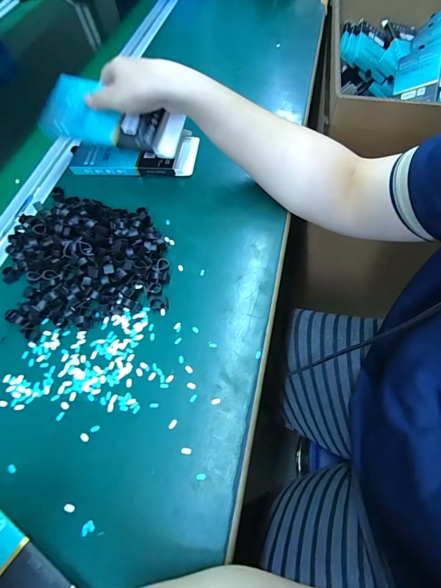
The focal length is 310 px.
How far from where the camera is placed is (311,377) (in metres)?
0.48

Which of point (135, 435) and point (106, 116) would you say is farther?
point (106, 116)

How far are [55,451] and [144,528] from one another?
0.10m

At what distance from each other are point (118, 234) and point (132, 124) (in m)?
0.13

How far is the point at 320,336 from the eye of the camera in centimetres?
48.5

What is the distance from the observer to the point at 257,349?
29.0 cm

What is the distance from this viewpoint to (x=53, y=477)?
0.26 meters

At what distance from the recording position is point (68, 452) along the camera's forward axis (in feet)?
0.88

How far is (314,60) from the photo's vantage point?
0.47m

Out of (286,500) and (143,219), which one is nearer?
(143,219)

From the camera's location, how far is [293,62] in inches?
19.10

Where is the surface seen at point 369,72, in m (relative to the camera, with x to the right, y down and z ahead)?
(0.303, -0.448, 0.597)

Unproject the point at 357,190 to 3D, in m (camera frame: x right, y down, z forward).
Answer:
(0.143, -0.107, 0.312)

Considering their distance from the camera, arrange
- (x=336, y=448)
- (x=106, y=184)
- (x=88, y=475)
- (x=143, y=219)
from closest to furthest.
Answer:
(x=88, y=475)
(x=143, y=219)
(x=106, y=184)
(x=336, y=448)

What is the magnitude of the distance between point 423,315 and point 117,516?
0.29 metres

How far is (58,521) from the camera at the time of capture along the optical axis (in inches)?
9.74

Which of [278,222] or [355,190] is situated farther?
[278,222]

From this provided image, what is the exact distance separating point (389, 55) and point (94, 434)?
0.82m

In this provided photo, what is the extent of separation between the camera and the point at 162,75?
0.30m

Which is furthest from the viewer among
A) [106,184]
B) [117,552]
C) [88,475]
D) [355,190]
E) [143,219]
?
[106,184]

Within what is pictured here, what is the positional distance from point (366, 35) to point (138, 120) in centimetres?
57.1

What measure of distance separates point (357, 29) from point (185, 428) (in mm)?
839

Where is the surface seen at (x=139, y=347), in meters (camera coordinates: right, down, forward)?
(-0.075, 0.050, 0.302)
